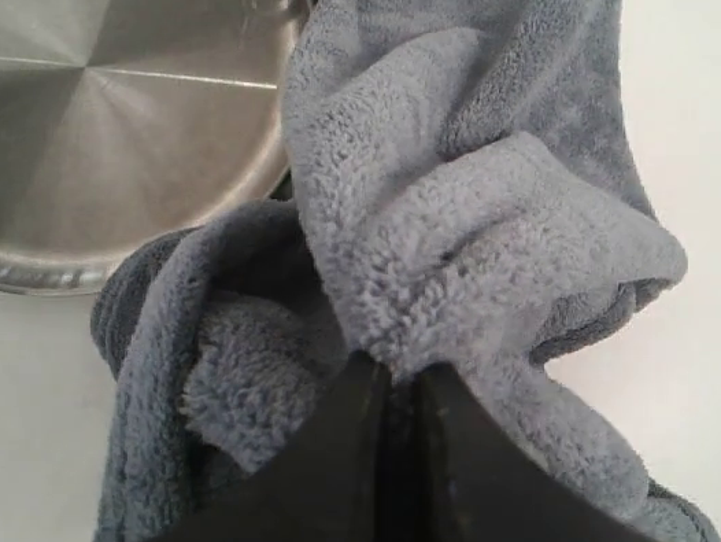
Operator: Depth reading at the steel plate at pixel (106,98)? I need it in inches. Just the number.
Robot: 14.9
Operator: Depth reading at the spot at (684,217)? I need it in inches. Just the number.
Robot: 15.6
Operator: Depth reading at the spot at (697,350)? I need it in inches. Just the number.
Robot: 15.1
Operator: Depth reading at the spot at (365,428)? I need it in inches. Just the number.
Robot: 3.5
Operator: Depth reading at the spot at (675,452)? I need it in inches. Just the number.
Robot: 14.7
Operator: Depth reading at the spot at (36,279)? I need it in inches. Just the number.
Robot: 14.2
